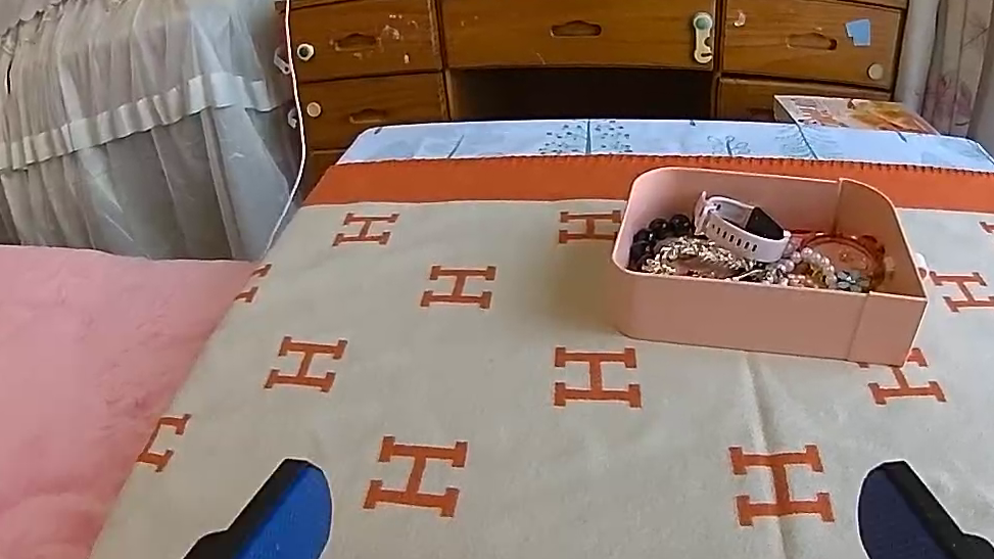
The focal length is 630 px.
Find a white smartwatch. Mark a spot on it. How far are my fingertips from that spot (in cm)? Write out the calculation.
Where the fingertips would meet: at (586, 453), depth ≈ 13.1 cm
White smartwatch: at (713, 220), depth ≈ 39.0 cm
Forward = object depth - fingertip depth = 39.0 - 13.1 = 25.9 cm
Right of the fingertips ≈ 8.0 cm
Down from the fingertips ≈ -7.8 cm
Total distance = sqrt(forward^2 + right^2 + down^2) = sqrt(25.9^2 + 8.0^2 + (-7.8)^2) = 28.2 cm
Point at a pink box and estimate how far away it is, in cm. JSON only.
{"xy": [707, 312], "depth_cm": 33.9}
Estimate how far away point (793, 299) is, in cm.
32.3
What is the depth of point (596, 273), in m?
0.413
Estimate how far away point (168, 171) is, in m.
1.158
